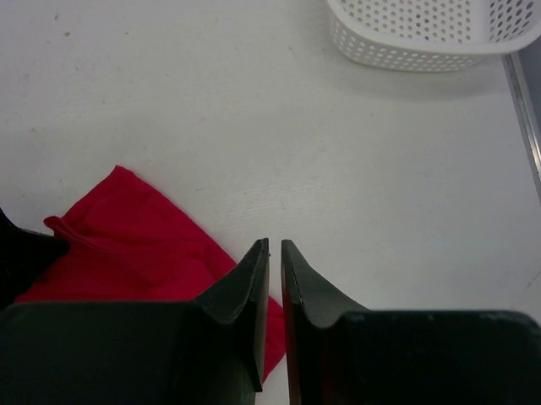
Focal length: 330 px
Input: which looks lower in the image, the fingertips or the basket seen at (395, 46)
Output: The fingertips
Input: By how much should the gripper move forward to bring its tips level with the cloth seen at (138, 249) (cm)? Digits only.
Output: 10.3
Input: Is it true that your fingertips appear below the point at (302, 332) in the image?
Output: No
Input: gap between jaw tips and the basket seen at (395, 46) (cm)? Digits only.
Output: 27.3
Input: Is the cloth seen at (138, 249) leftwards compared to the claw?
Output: Yes
